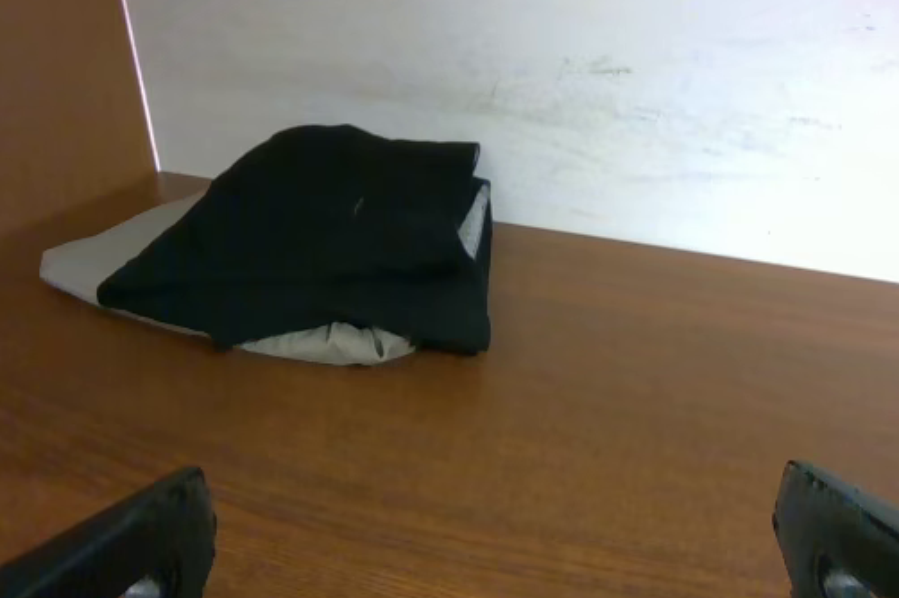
forward gap from the gripper tips along the gripper's pointing direction to the dark garment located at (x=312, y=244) (millimetres):
353
the dark garment sideways distance from gripper (millimetres; positive means right):
-147
